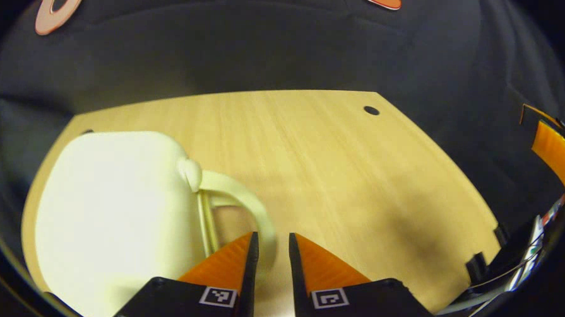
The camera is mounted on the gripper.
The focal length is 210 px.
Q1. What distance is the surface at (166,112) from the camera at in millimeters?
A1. Approximately 431 mm.

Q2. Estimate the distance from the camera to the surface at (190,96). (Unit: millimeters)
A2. Estimated at 489 mm.

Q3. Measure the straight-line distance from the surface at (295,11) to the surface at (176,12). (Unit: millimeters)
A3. Just about 276 mm.

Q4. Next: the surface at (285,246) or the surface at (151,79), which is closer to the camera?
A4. The surface at (285,246).

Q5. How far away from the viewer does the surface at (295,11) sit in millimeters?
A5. 362 mm.

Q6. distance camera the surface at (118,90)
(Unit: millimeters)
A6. Maybe 375 mm.

